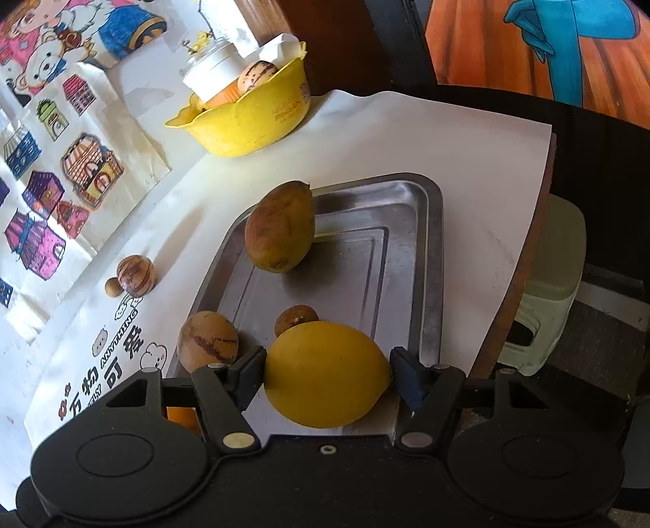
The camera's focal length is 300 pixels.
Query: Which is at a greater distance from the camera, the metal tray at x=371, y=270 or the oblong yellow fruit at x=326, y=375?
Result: The metal tray.
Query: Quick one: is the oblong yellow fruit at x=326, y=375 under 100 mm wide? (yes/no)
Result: Yes.
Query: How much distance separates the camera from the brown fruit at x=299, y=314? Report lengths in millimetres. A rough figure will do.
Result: ~183 mm.
